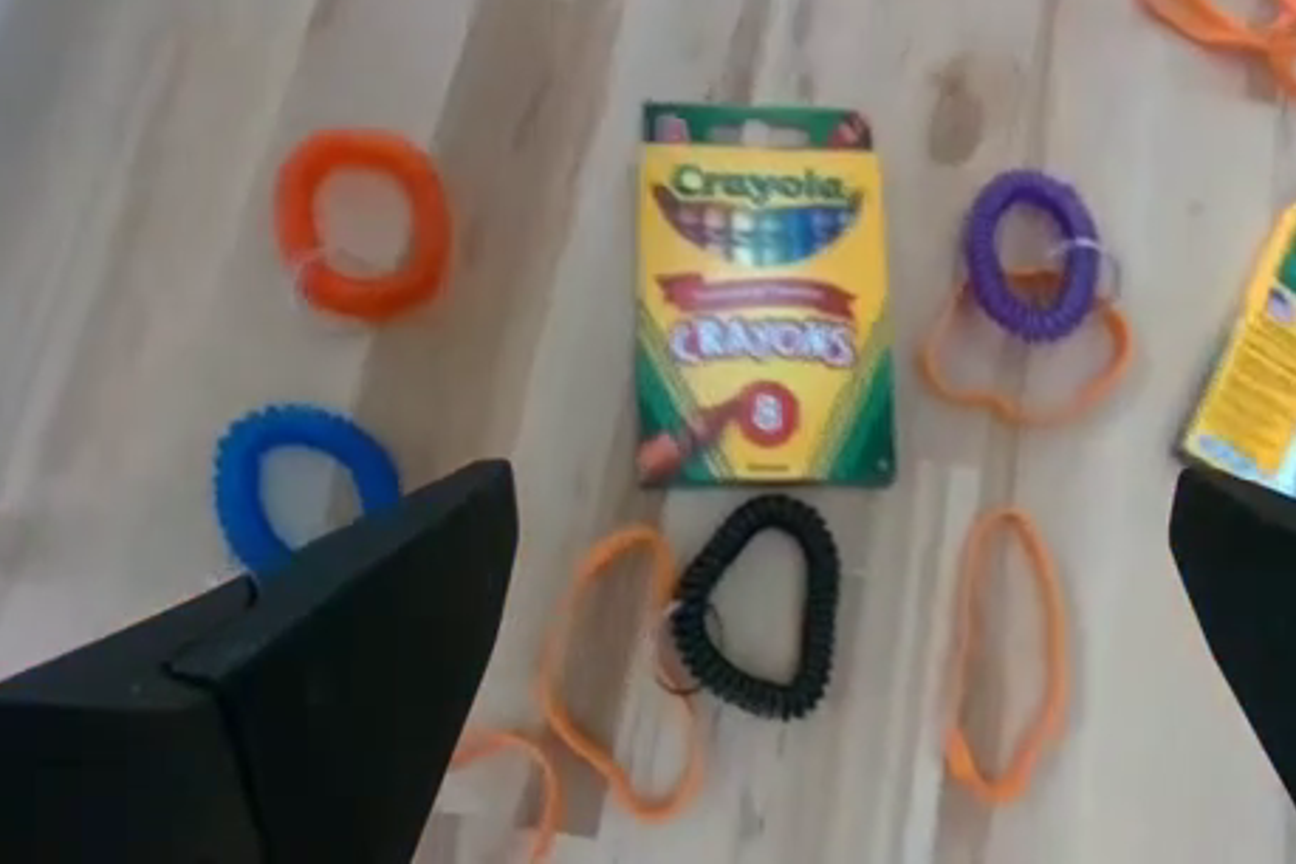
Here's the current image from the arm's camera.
**the face-up crayon box at (763, 312), width
Answer in centimeters.**
7.3

**Find the depth of the face-up crayon box at (763, 312). Answer in centimeters.**
26.3

